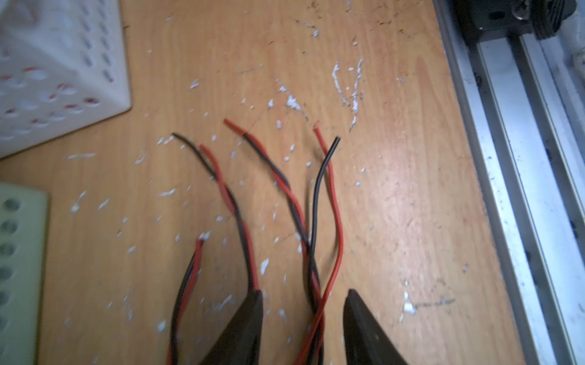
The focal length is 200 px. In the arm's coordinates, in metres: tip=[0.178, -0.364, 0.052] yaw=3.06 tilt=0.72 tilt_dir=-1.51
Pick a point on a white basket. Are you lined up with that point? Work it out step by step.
White basket: at (64, 70)
Where the gripper would land if it went straight down: (308, 284)
Gap right in the picture ≈ -0.147 m
Gap up in the picture ≈ 0.124 m
Picture right, in the arm's axes = (cos(yaw), sin(yaw)) = (cos(3.06), sin(3.06)) = (-0.997, 0.082)
Picture up, in the arm's axes = (-sin(yaw), cos(yaw)) = (-0.082, -0.997)
Move = gap right * picture right + gap up * picture up = -0.147 * (-0.997, 0.082) + 0.124 * (-0.082, -0.997) = (0.136, -0.136) m
New position = tip + move = (0.178, -0.364) + (0.136, -0.136) = (0.314, -0.500) m
Length of the move = sqrt(0.136^2 + (-0.136)^2) = 0.192 m
Lined up (within 0.02 m)? 0.192 >= 0.02, so no
